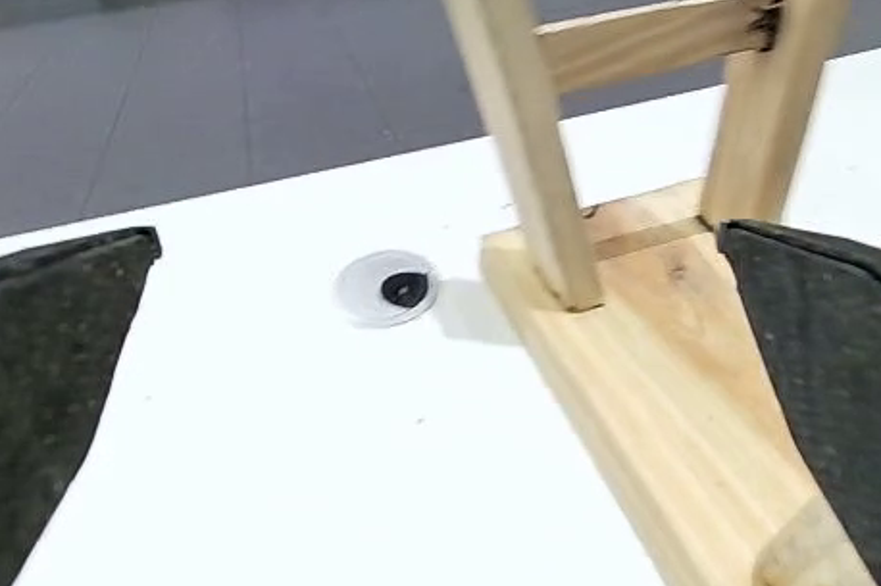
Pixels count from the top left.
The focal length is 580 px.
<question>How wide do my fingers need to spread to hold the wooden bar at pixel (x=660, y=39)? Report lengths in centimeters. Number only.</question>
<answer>2.9</answer>
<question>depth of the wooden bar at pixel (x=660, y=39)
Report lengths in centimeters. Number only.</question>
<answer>24.3</answer>
